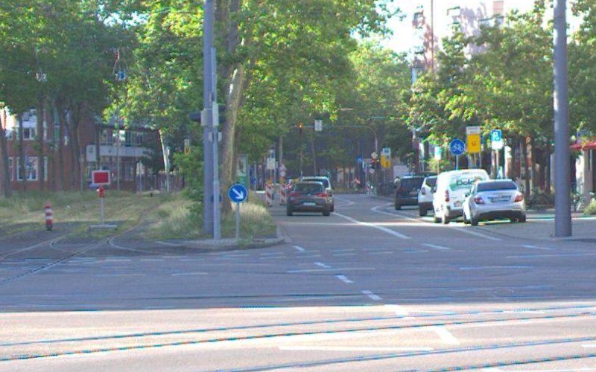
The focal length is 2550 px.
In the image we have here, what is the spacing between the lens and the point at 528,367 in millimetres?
20750

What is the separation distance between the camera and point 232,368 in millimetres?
20979

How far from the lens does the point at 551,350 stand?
22.7m

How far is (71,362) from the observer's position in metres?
21.5

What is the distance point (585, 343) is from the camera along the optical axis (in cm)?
2379

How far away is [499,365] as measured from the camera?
832 inches

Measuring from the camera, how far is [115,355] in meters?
22.8
